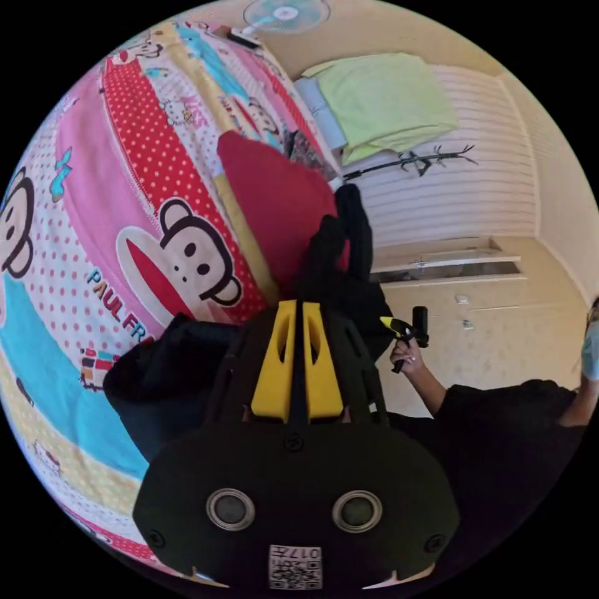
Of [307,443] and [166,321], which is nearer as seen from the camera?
[307,443]

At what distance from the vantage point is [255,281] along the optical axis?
31.5 centimetres

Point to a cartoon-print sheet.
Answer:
(125,187)

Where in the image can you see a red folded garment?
(274, 187)

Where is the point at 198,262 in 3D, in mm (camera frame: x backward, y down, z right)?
(-226, -63, -151)

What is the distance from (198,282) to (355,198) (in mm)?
442

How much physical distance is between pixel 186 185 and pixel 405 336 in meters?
0.53

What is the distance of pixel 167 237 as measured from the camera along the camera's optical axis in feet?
0.61

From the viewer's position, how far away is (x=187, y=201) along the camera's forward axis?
201mm

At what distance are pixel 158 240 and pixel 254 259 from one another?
0.16 meters

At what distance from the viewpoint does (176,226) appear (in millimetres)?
193

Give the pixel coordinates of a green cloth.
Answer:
(387,100)

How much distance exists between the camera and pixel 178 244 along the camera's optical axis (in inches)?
7.83

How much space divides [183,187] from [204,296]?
0.17 metres

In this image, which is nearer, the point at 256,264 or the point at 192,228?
the point at 192,228

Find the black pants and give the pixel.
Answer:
(340,249)

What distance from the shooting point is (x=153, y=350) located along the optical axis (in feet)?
0.56

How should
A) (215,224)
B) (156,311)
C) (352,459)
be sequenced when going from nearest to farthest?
(352,459) < (156,311) < (215,224)

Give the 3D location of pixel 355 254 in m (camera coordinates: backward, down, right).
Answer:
(-0.444, -0.136, 0.143)

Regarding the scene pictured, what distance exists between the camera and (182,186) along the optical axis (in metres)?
0.19

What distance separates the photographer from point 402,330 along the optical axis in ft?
1.21
